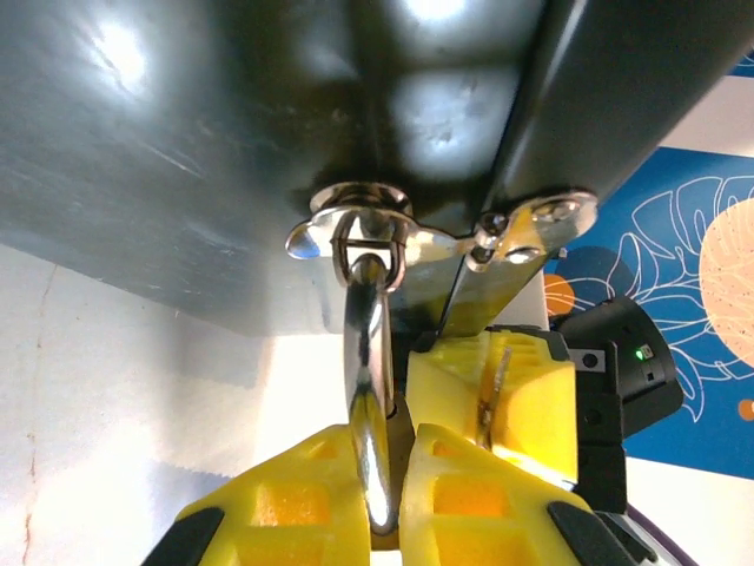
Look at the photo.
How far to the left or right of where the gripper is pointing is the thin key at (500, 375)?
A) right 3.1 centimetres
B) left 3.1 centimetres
A
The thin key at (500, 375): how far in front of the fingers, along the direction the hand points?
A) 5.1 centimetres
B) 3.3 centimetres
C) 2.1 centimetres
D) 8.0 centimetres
B
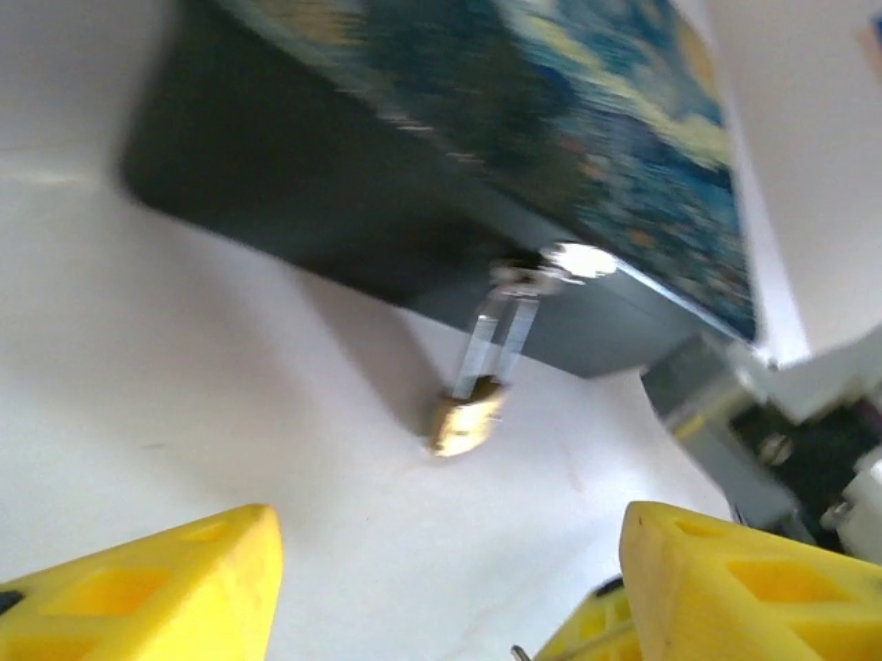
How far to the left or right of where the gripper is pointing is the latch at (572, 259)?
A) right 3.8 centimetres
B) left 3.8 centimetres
A
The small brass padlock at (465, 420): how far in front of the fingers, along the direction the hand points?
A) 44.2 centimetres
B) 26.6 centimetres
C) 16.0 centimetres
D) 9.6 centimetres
D
